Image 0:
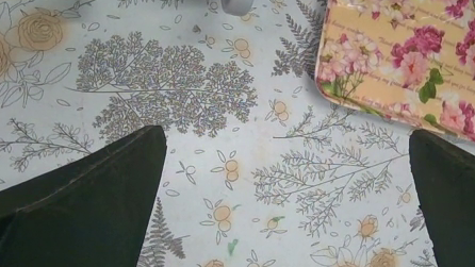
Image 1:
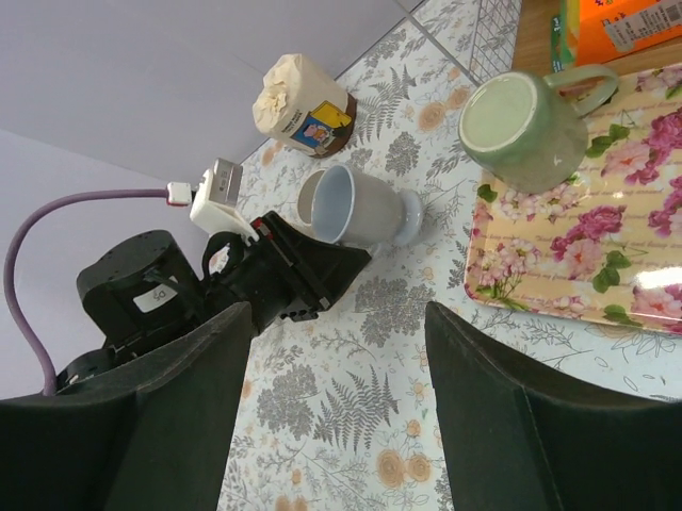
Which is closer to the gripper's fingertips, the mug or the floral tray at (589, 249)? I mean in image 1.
The mug.
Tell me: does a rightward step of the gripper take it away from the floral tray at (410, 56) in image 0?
No.
